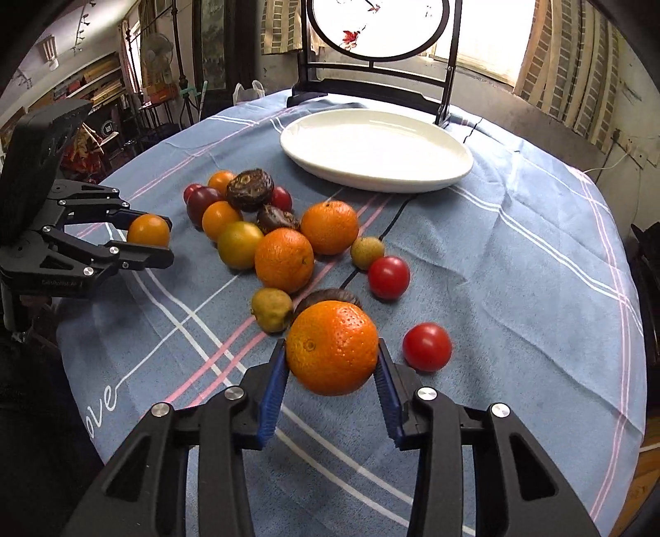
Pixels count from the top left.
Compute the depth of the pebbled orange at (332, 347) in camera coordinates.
0.095 meters
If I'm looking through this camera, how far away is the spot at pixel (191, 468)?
0.098 meters
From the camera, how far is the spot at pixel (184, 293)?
0.178 meters
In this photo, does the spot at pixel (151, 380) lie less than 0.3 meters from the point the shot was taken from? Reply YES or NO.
YES
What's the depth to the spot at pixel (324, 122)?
0.351 meters
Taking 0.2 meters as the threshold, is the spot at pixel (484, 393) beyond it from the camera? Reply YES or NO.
NO
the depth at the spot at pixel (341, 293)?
0.155 meters
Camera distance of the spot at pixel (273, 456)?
0.113 meters
